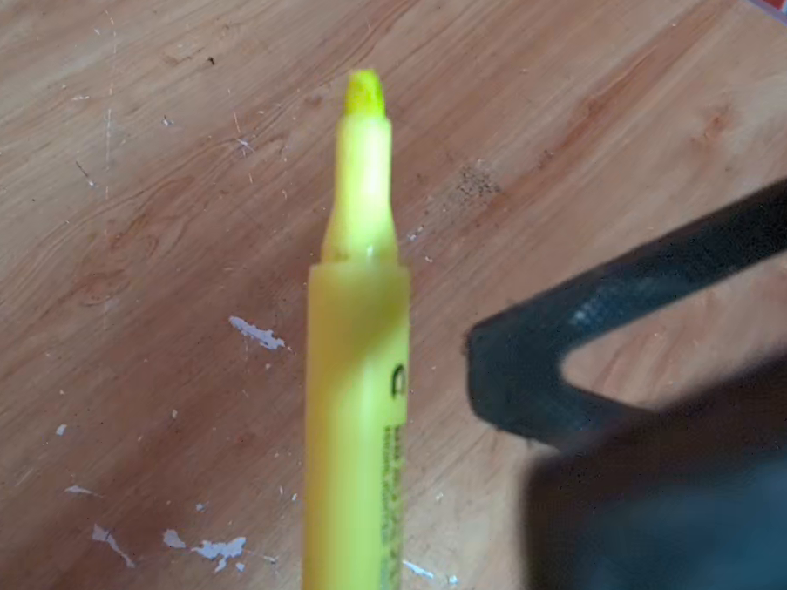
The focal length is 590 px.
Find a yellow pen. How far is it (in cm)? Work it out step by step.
Position in the image: (356, 281)
Edge pixels: (305, 486), (399, 489)
Apparent size = sqrt((399 - 305)^2 + (489 - 486)^2) = 94 px
True size: about 1.2 cm
Depth = focal length * true size / apparent size = 590 * 1.2 / 94 = 7.5 cm
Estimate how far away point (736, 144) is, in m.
0.329
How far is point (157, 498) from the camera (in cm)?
24.1
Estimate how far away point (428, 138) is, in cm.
31.9
